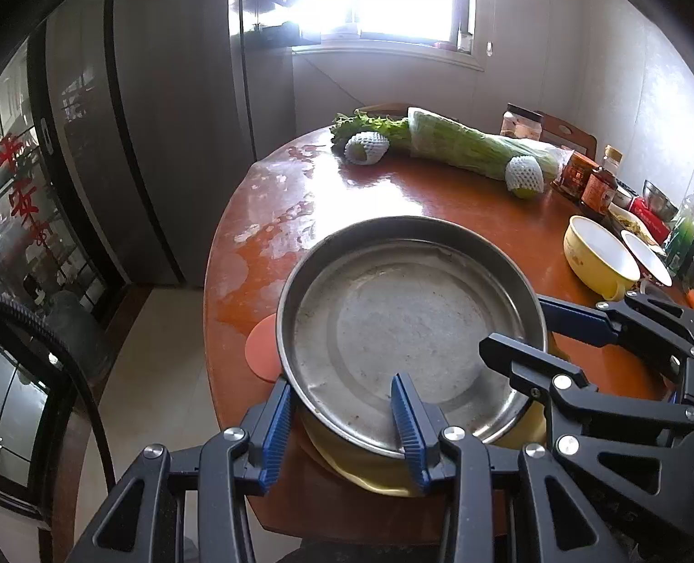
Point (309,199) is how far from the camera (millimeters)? Approx. 320 mm
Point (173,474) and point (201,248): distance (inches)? Approx. 44.9 in
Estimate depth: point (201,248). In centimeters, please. Approx. 103.5 cm
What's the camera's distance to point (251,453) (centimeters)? Approx. 6.7 cm
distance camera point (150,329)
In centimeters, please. Approx. 105.9 cm
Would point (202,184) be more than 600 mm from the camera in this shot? Yes
